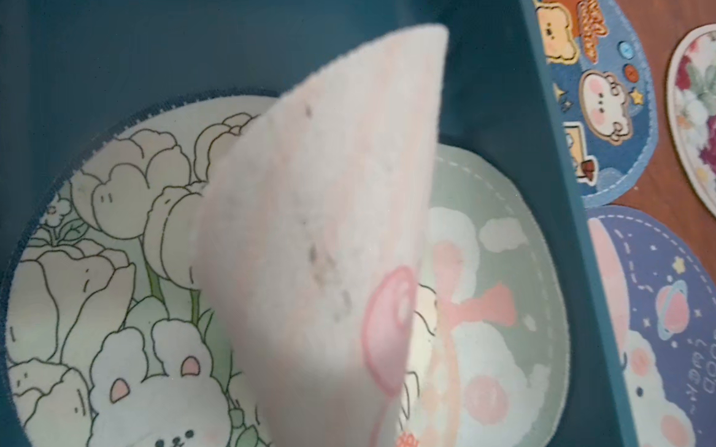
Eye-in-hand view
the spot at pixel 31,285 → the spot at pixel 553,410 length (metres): 0.222
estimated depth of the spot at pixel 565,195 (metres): 0.172
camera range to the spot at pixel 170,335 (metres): 0.176
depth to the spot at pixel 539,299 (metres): 0.186
